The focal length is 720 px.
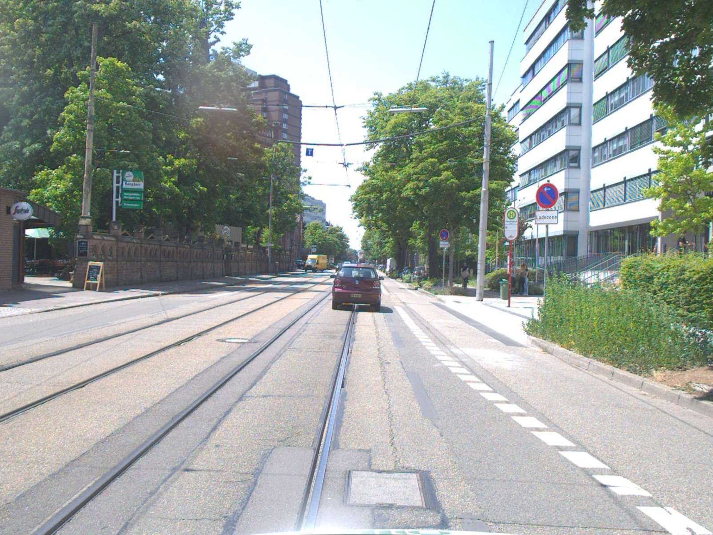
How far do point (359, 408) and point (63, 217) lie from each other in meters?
31.3

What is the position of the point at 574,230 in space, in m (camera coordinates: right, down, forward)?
(16.45, -2.69, 54.25)

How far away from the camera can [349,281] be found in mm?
22826

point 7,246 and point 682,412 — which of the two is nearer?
point 682,412

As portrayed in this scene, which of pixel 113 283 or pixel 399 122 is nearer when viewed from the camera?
pixel 113 283

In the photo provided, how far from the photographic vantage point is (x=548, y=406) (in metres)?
8.14

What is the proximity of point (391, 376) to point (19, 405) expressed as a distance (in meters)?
4.55

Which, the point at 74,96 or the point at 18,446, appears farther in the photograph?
the point at 74,96

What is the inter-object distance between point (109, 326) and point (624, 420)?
11.7m

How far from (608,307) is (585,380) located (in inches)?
120

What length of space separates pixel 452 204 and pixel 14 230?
22.7 metres

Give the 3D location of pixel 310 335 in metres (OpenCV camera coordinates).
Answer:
(-0.96, 1.36, 15.14)

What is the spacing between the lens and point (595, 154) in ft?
177

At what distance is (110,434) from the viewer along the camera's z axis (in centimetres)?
619

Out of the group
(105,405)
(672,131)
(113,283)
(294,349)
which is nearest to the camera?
(105,405)

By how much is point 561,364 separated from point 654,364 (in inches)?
69.9

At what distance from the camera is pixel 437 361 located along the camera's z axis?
11495mm

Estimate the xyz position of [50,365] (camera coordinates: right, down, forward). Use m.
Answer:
(-4.25, 1.30, 9.99)

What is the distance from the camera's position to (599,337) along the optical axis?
12.6 meters

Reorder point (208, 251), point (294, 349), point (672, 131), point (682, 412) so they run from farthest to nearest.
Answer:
point (208, 251)
point (672, 131)
point (294, 349)
point (682, 412)

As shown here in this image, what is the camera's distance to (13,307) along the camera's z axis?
2042cm

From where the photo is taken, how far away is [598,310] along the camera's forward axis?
13325mm

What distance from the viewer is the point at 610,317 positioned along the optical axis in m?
12.9
